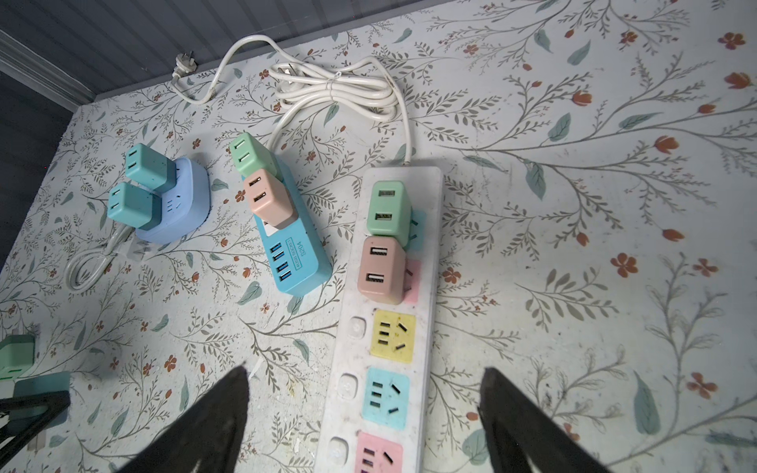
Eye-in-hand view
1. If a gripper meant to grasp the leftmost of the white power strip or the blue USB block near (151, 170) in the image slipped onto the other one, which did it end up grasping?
the white power strip
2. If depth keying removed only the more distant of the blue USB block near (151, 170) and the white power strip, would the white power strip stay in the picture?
yes
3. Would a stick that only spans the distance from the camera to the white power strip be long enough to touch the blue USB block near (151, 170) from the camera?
no
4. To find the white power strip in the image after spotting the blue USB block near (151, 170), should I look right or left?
right
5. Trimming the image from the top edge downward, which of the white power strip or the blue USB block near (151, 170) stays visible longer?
the white power strip
